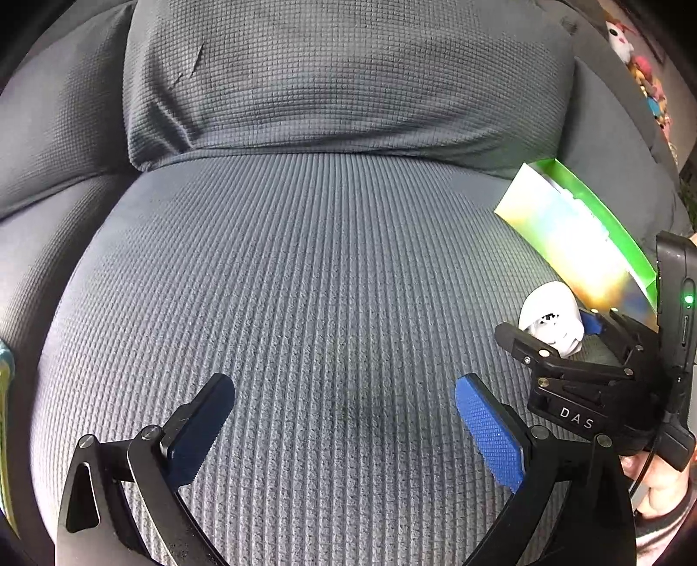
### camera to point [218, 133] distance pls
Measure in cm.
24.6 cm.

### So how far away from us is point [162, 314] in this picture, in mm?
150 mm.

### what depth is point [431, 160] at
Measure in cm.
30.5 cm.

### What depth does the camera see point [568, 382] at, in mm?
98 mm.

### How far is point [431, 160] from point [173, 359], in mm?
349 mm.

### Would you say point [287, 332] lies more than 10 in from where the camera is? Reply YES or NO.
NO.

